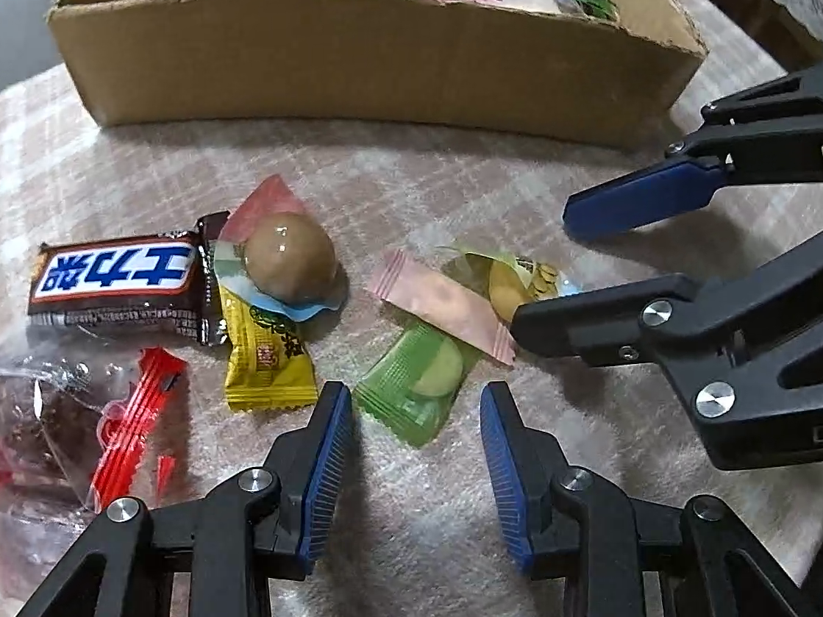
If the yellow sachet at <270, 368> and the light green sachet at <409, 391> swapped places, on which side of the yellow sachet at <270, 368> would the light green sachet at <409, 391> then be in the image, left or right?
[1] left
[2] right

[1]

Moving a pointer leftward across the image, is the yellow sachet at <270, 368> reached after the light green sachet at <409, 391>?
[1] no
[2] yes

[2]

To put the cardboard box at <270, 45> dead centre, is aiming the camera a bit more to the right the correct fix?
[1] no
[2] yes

[1]

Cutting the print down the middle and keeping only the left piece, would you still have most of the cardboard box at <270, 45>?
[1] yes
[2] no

[1]

